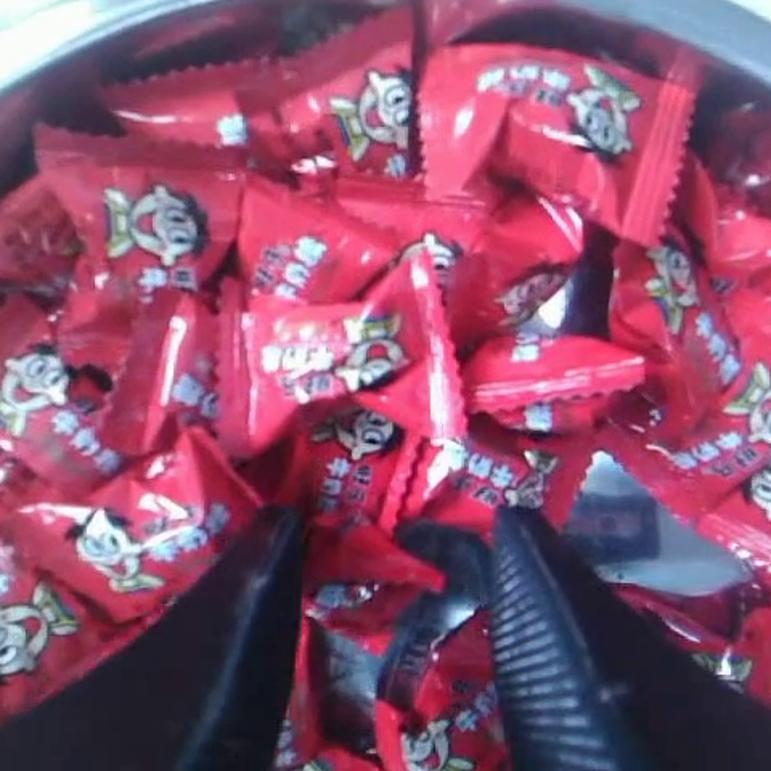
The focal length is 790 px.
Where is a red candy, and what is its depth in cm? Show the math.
Location: (585, 129)
Endpoints: (420, 101), (678, 167)
Apparent span = sqrt((678 - 420)^2 + (167 - 101)^2) = 266 px
True span ≈ 4.2 cm
Distance from the camera = focal length * true span / apparent span = 790 * 4.2 / 266 = 12.5 cm
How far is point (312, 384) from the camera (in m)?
0.127
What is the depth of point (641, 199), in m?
0.119
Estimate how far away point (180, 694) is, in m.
0.069
